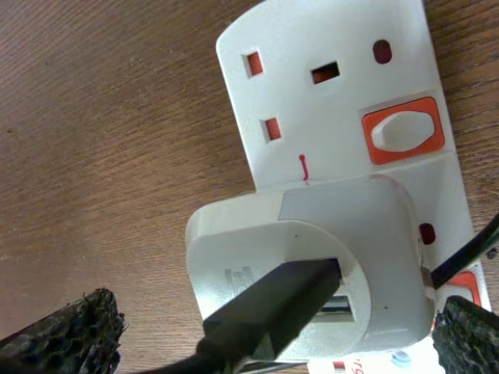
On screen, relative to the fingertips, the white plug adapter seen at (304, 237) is higher.
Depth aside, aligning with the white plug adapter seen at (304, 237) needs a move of 0.2 inches right and 1.1 inches up.
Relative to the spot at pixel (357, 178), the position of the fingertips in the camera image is lower.
